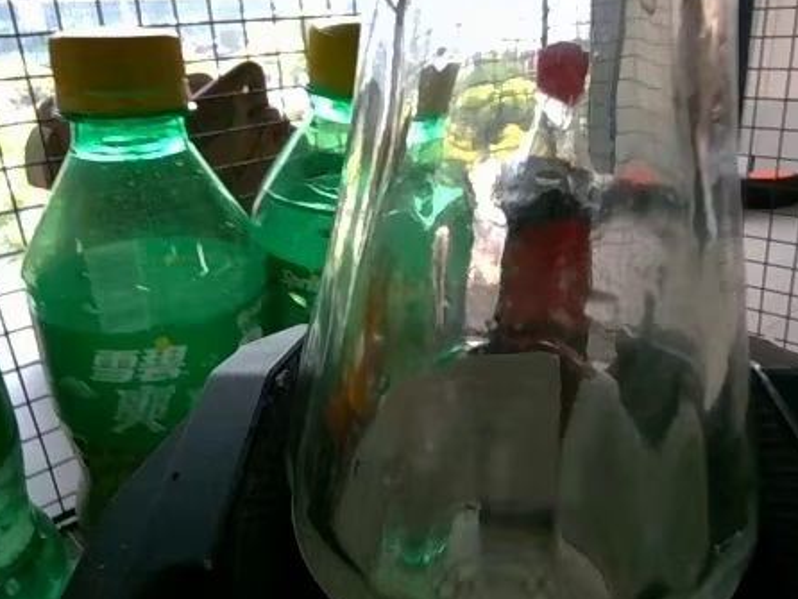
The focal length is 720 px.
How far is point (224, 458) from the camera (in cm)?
6.6
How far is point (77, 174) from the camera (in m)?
0.168
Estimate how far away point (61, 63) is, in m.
0.160
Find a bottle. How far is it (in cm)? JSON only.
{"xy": [144, 278], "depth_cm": 16.6}
